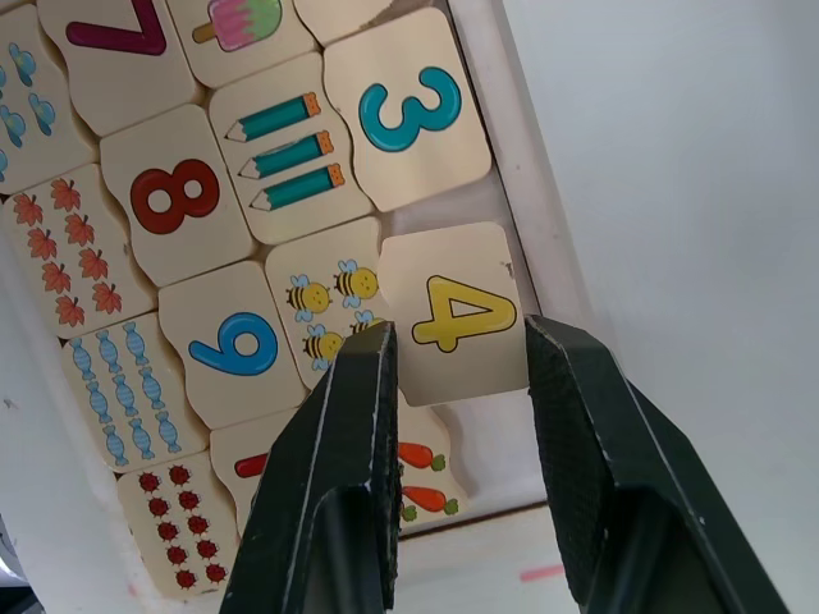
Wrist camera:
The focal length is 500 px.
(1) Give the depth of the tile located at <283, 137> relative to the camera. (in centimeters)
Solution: 10.6cm
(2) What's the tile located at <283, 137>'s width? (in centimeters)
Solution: 2.7cm
